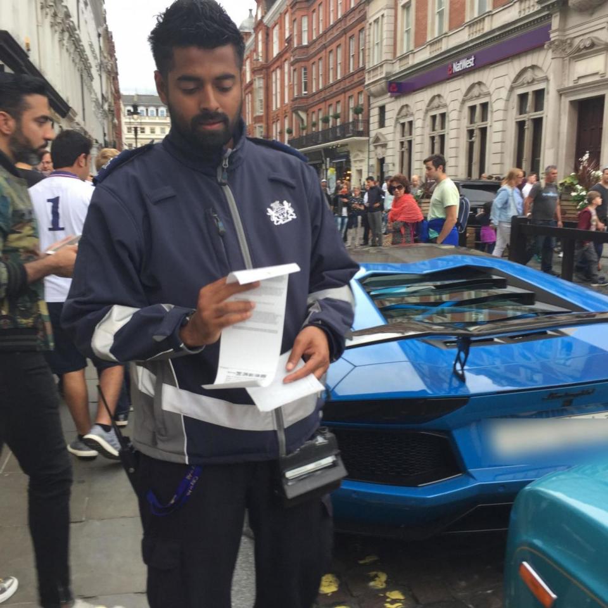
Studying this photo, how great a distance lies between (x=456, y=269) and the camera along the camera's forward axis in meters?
4.02

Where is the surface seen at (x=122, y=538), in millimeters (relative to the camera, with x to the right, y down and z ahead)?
(-853, 1100, 3189)

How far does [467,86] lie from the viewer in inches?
1087

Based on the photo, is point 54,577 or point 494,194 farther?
point 494,194

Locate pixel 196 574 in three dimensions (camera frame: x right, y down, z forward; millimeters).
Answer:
(-265, 664, 1664)

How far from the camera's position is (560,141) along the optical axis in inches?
855

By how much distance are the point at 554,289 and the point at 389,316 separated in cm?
100

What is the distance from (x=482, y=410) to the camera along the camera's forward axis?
8.32 feet

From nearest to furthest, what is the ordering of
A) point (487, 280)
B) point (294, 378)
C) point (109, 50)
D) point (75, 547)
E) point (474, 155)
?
point (294, 378) < point (75, 547) < point (487, 280) < point (474, 155) < point (109, 50)

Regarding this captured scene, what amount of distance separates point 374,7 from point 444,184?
32.7 metres

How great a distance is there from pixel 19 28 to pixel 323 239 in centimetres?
1776

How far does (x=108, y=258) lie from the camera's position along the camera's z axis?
1587 mm

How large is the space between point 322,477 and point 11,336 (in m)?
1.23

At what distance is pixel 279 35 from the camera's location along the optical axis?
209 feet

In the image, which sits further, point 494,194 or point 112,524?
point 494,194

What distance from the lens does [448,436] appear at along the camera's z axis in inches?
102

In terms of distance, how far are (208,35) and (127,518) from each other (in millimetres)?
2541

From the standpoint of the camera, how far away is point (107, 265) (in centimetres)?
159

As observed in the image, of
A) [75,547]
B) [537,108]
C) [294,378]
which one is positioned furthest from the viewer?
[537,108]

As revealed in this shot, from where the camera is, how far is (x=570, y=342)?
2811 mm

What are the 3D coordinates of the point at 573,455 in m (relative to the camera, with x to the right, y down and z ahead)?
(1.04, 0.59, 2.63)

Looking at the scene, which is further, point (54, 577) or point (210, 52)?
point (54, 577)

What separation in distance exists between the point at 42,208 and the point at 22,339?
192 cm
